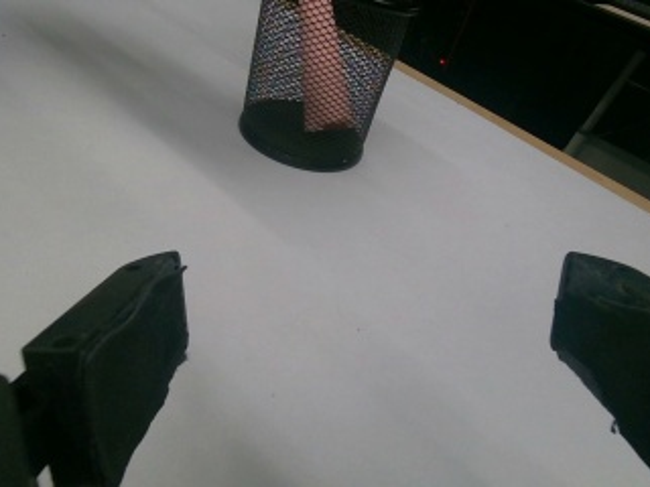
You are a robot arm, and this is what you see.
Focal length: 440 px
**Question:** Between the surface at (618, 356) and the surface at (55, 128), how far is it?
Options: 10 inches | 16 inches
**Answer:** 10 inches

**Question:** Depth reading at the surface at (618, 356)?
Options: 2 inches | 5 inches | 3 inches | 8 inches
**Answer:** 3 inches

**Question:** What's the distance from my viewpoint to the surface at (464, 80)?
Options: 75 inches | 153 inches | 107 inches
**Answer:** 75 inches

**Question:** Depth difference? the surface at (437, 412) vs. the surface at (267, 439). Measure in inches. Roughly is fine.
**Answer:** 1 inch

**Question:** distance from camera to the surface at (181, 325)?
Options: 5 inches | 4 inches | 12 inches | 8 inches
**Answer:** 4 inches

**Question:** What's the range from the camera to the surface at (518, 268)?
Options: 3 inches | 2 inches | 6 inches | 10 inches
**Answer:** 10 inches

**Question:** the depth at the surface at (55, 128)?
Options: 9 inches | 3 inches | 5 inches | 2 inches
**Answer:** 9 inches

